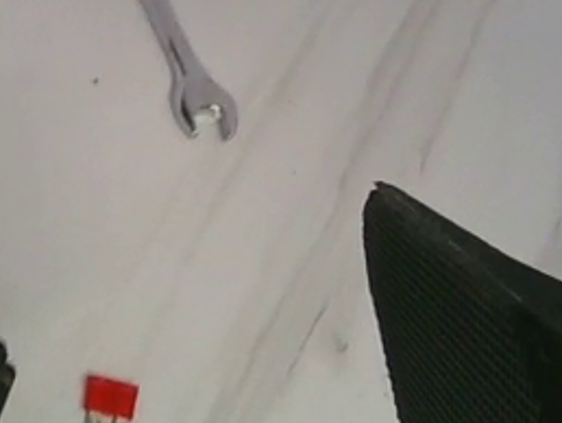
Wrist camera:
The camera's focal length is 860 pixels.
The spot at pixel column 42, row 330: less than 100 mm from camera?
no
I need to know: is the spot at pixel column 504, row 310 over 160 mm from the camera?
no
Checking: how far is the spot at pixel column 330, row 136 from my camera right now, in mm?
428 mm
